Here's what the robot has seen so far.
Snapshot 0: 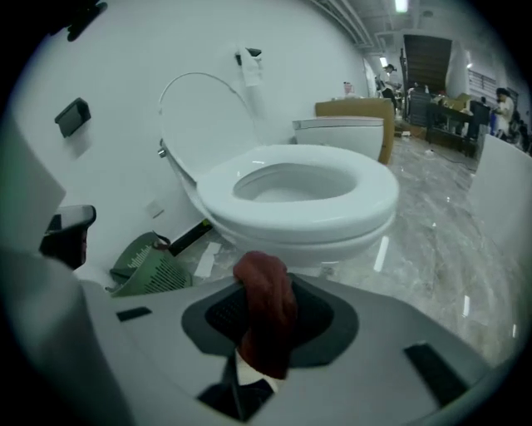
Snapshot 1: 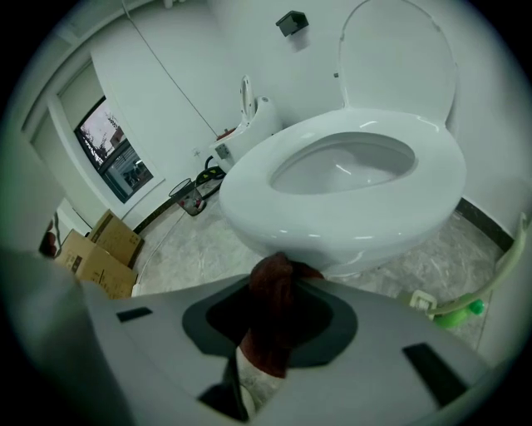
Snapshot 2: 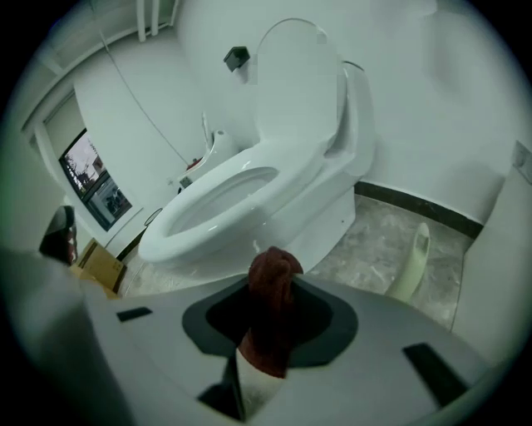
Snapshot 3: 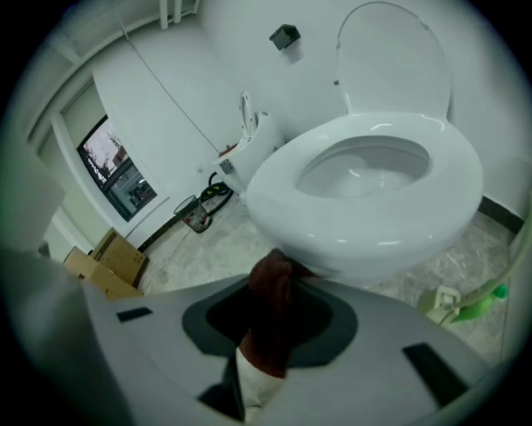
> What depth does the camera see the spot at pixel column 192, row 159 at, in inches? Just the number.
53.2
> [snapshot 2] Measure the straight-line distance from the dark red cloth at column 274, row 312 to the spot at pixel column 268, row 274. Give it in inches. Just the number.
1.2
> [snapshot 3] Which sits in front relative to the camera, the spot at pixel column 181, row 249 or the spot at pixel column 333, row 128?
spot at pixel column 333, row 128
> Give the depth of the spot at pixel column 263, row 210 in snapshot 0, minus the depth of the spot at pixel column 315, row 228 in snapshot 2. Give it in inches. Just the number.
-10.6
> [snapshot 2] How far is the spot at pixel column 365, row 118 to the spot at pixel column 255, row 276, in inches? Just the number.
16.6
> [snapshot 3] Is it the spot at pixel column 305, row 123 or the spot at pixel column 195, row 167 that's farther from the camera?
spot at pixel column 195, row 167
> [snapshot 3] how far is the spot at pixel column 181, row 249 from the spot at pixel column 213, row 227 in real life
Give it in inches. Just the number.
14.5
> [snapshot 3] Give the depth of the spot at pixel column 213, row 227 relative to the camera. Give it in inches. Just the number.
39.7
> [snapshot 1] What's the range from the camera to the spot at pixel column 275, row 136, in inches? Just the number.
10.4
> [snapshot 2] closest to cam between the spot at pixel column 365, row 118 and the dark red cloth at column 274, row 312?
dark red cloth at column 274, row 312
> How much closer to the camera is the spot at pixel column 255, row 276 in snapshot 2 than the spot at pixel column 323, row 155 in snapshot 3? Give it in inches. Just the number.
7.1
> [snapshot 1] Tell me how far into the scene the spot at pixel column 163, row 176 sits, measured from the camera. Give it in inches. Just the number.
50.2
